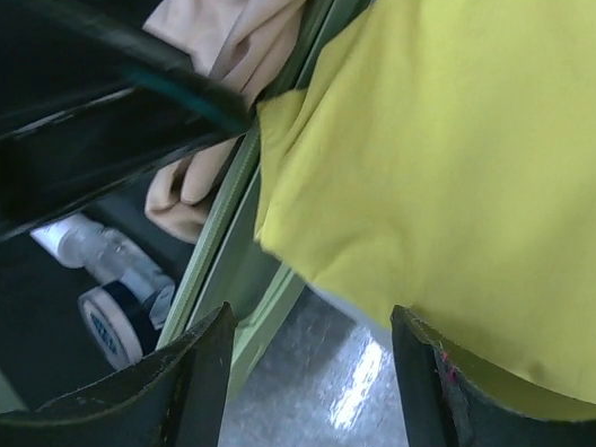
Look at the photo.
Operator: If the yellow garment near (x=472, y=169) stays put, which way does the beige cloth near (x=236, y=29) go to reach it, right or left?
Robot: right
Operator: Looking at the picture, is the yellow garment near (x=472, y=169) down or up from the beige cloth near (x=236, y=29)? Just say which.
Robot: down
